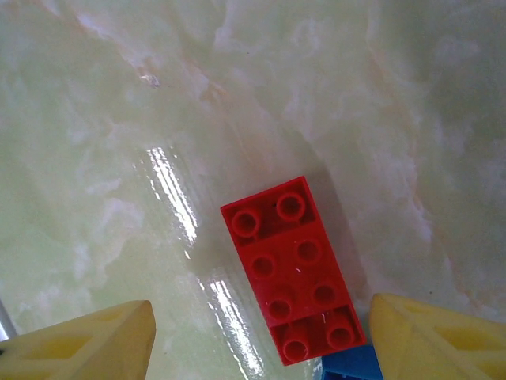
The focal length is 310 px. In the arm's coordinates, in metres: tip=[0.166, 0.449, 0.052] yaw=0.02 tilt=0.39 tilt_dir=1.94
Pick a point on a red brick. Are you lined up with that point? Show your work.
Red brick: pixel (294, 269)
Spot straight below the gripper: (267, 289)
Gap right in the image ~ 0.009 m
Gap up in the image ~ 0.008 m
Image right, in the arm's axes = (cos(yaw), sin(yaw)) = (cos(0.02), sin(0.02)) = (1.000, 0.020)
Image up, in the arm's axes = (-sin(yaw), cos(yaw)) = (-0.020, 1.000)
Move = gap right * image right + gap up * image up = 0.009 * (1.000, 0.020) + 0.008 * (-0.020, 1.000) = (0.009, 0.008) m
Goal = tip + move = (0.166, 0.449) + (0.009, 0.008) = (0.175, 0.457) m
Distance to move = sqrt(0.009**2 + 0.008**2) = 0.012 m
Lined up (within 0.02 m)? 0.012 < 0.02, so yes
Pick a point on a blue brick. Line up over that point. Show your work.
Blue brick: pixel (352, 364)
Spot straight below the gripper: (267, 289)
Gap right in the image ~ 0.030 m
Gap up in the image ~ -0.031 m
Image right, in the arm's axes = (cos(yaw), sin(yaw)) = (cos(0.02), sin(0.02)) = (1.000, 0.020)
Image up, in the arm's axes = (-sin(yaw), cos(yaw)) = (-0.020, 1.000)
Move = gap right * image right + gap up * image up = 0.030 * (1.000, 0.020) + (-0.031) * (-0.020, 1.000) = (0.031, -0.030) m
Goal = tip + move = (0.166, 0.449) + (0.031, -0.030) = (0.197, 0.419) m
Distance to move = sqrt(0.031**2 + (-0.030)**2) = 0.043 m
Lined up already (within 0.02 m)? 0.043 >= 0.02, so no
